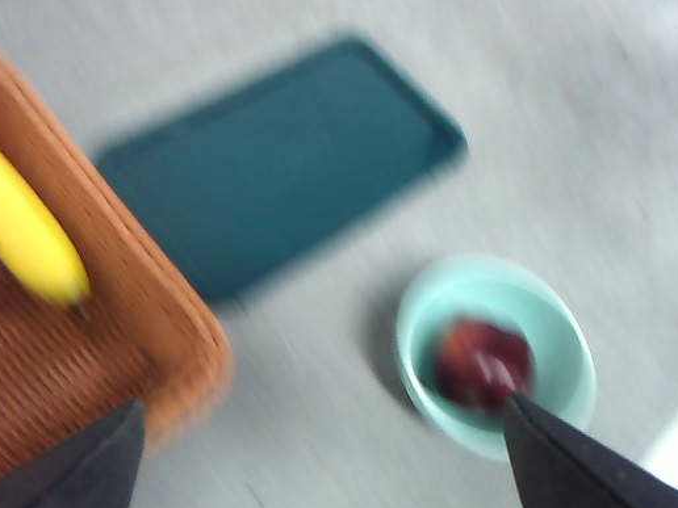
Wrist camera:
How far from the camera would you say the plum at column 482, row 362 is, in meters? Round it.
Close to 0.36 meters.
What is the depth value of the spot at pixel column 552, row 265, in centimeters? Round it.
Roughly 47 centimeters.
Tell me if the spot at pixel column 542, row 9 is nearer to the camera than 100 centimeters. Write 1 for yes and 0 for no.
1
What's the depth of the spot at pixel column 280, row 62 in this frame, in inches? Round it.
The spot at pixel column 280, row 62 sits about 20 inches away.
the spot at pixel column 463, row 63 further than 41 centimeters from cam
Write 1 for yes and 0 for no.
1
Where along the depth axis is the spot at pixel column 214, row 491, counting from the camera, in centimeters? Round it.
About 34 centimeters from the camera.
